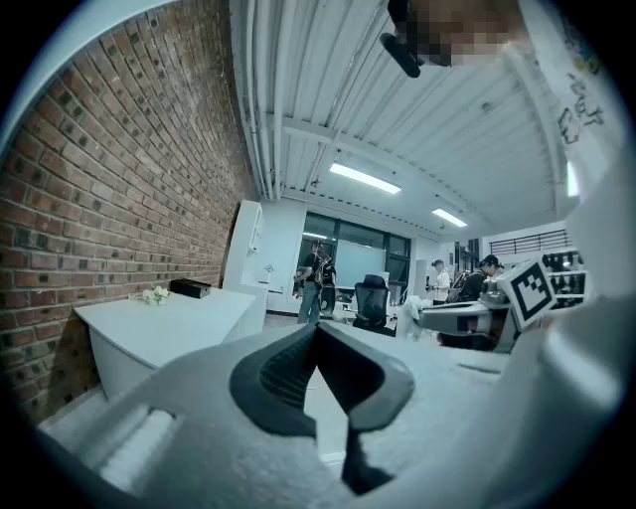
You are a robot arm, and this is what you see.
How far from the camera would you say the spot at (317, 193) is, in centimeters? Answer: 347.2
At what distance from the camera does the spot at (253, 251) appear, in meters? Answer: 2.435
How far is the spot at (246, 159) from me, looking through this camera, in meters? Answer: 1.820
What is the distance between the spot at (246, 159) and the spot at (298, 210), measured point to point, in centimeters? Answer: 178.4
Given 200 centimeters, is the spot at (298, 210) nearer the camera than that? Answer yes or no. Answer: no
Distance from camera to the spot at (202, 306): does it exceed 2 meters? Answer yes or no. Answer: no
